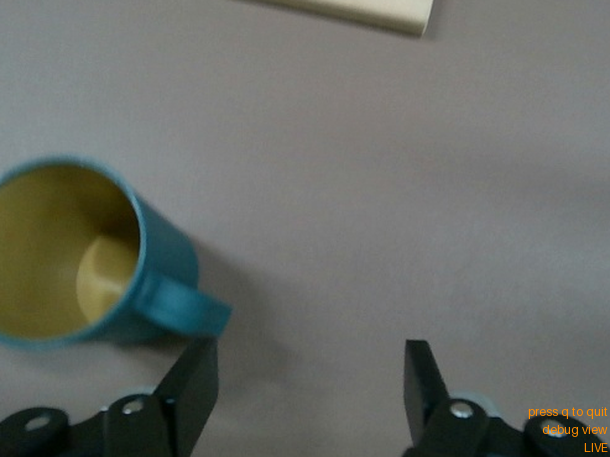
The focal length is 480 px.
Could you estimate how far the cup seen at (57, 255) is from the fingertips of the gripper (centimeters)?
18.0 cm.
